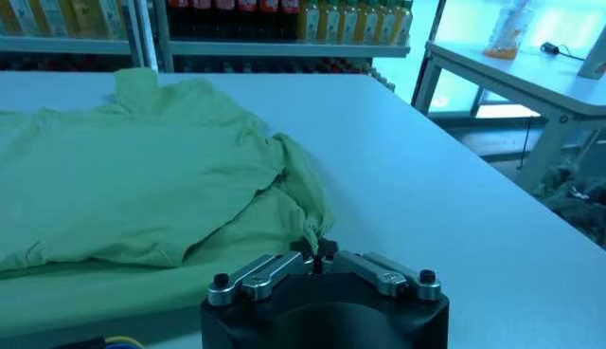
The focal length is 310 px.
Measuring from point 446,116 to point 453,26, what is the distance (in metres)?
0.730

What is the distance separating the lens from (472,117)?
2.270m

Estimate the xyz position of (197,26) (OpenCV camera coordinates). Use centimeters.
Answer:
(-35.8, -50.0, 102.3)

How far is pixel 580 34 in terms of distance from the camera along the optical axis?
73.82 inches

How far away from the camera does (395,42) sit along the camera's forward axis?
1.204 metres

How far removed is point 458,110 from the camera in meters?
2.262

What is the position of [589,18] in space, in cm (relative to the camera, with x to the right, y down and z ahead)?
(166.2, -94.1, 184.0)

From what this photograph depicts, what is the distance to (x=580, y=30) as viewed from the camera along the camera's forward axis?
6.117ft

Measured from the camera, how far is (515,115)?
2.370 metres

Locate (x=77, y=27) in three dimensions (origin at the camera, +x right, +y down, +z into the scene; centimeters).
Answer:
(-72.2, -47.3, 97.8)

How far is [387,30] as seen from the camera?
1.182 m

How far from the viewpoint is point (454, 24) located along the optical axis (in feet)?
5.309

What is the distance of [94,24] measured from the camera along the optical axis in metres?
0.980
